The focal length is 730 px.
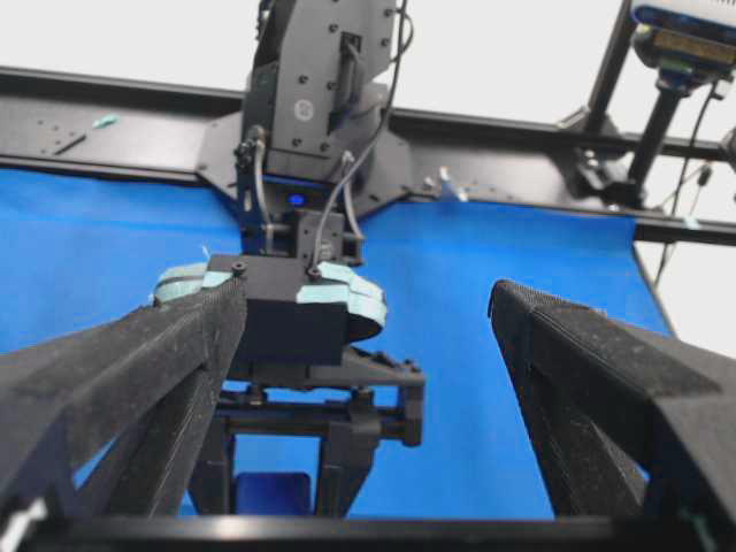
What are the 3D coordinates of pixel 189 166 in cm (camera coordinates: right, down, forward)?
(-16.3, -10.3, 71.4)

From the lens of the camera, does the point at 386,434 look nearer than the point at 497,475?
Yes

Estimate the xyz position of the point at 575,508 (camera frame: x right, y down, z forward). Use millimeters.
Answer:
(36, 40, 122)

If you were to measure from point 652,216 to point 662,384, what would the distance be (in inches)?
26.19

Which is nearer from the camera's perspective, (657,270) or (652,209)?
(657,270)

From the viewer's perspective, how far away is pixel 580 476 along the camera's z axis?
0.413 ft

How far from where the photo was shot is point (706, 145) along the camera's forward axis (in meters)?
0.841

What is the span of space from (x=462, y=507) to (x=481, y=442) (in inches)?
2.18

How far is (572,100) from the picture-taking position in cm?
86.3

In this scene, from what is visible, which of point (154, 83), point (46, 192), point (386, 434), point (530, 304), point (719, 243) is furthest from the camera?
point (154, 83)

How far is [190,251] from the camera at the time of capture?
0.611 metres

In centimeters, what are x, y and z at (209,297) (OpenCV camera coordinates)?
(-2.9, 0.5, 14.6)

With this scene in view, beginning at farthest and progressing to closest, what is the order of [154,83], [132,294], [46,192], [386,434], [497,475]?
[154,83] > [46,192] > [132,294] > [497,475] > [386,434]

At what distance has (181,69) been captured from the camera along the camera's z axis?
2.815ft

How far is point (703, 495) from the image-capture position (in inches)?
3.16

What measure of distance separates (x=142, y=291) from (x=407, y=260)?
22.3 centimetres

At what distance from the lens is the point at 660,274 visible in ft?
2.174

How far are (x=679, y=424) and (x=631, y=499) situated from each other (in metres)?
0.039

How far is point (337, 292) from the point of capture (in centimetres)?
27.6

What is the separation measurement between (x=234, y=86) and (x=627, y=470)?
0.785 meters

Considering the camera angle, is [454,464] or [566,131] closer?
[454,464]

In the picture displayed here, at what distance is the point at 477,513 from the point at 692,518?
1.300ft

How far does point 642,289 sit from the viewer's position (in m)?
0.646
